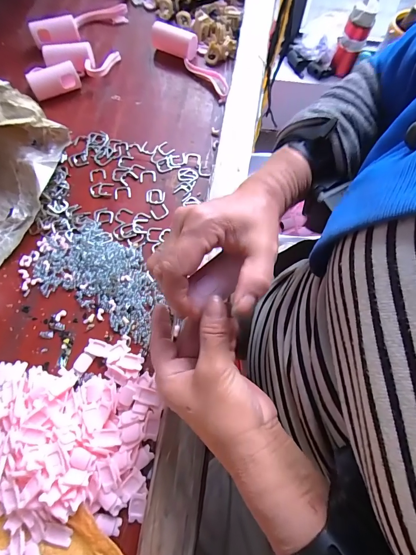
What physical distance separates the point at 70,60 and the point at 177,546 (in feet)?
1.83

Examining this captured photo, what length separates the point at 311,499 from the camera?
18.6 centimetres

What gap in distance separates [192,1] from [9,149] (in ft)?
1.17

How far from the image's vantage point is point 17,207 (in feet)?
1.17

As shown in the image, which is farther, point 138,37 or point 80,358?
point 138,37

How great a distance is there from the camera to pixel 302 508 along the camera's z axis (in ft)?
0.59

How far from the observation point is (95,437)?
0.866 ft

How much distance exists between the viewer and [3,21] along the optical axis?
0.48m

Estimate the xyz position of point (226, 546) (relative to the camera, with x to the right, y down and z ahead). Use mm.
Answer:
(20, 294, 337)

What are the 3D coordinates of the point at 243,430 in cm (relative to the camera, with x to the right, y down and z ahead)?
(2.2, 9.3, 18.7)

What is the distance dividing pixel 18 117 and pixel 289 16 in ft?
1.88

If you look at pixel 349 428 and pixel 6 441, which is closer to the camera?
pixel 349 428

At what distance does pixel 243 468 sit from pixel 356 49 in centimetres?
128.4

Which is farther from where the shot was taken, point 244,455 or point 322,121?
point 322,121

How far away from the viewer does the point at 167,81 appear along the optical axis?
0.45 m

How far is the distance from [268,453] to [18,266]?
12.26 inches

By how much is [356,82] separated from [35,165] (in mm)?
332

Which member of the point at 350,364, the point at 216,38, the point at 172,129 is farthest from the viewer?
the point at 216,38

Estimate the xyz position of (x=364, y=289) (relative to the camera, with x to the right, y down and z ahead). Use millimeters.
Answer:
(80, 6, 158)

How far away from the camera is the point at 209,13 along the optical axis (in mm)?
457

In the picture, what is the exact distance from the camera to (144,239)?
35.4 cm

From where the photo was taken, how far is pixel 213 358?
7.94 inches

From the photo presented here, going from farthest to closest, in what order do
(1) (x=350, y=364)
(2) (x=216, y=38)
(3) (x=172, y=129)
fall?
(2) (x=216, y=38) > (3) (x=172, y=129) > (1) (x=350, y=364)
